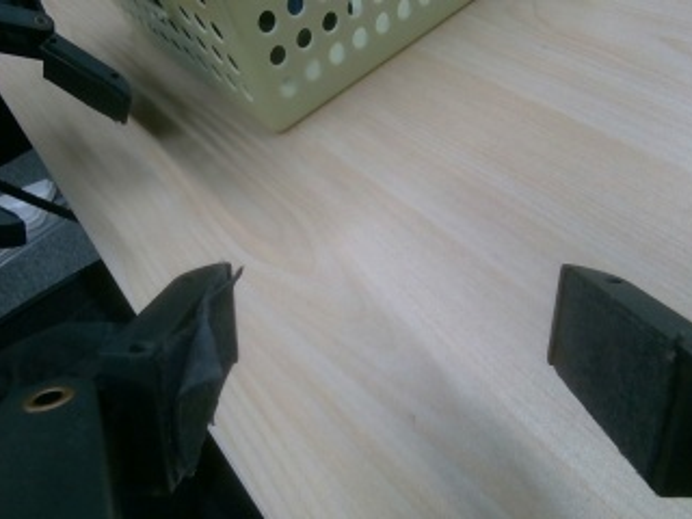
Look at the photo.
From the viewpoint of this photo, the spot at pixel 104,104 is 0.223 m away.
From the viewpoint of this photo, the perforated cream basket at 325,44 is 0.214 m away.
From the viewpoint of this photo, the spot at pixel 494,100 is 0.217 m away.
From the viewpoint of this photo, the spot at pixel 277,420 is 0.153 m away.
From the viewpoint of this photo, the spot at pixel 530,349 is 0.149 m away.
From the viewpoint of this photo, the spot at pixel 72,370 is 0.295 m away.
